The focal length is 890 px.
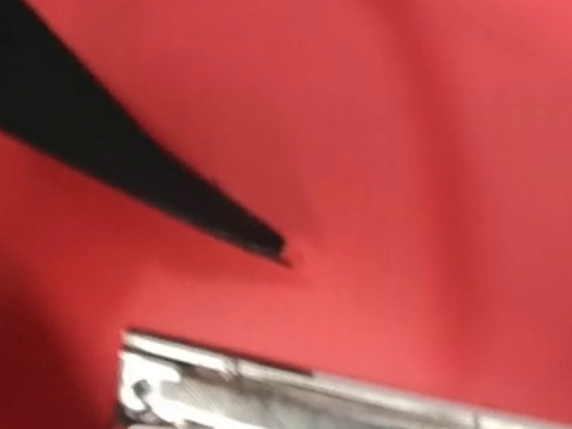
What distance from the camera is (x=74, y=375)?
0.627ft

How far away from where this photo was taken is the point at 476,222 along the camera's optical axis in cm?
16.6

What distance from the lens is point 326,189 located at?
0.580 ft

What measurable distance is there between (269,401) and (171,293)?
0.03 m

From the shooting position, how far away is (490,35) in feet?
0.56

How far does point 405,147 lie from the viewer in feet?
0.56

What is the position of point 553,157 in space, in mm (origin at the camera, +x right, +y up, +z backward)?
(50, 10, -162)

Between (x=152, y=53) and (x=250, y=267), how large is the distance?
0.05 m

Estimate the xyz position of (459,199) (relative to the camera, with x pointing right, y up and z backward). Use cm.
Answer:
(3.3, 0.3, -16.7)

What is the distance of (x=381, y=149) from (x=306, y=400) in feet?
0.17

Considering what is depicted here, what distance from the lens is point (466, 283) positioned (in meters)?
0.17

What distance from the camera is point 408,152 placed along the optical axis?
172 millimetres

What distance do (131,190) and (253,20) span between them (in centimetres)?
5.9

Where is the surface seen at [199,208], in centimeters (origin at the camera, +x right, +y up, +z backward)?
(-1.5, 0.1, -15.5)

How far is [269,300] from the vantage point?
17.8cm

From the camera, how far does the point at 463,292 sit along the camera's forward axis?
0.541ft

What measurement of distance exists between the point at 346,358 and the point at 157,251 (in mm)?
47

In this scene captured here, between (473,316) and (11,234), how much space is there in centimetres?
10.7
